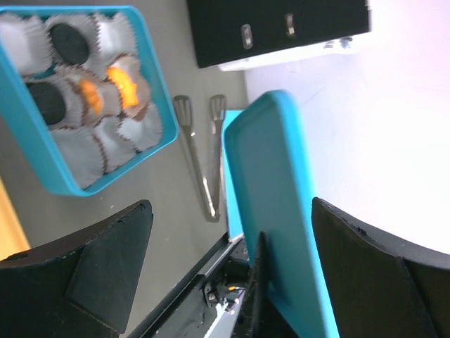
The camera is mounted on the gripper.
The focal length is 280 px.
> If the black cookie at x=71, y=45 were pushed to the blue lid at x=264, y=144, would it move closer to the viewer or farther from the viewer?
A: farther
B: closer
B
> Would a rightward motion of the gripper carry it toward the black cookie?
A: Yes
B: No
B
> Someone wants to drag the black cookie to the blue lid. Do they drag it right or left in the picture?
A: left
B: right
B
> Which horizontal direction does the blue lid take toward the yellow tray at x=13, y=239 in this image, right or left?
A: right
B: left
B
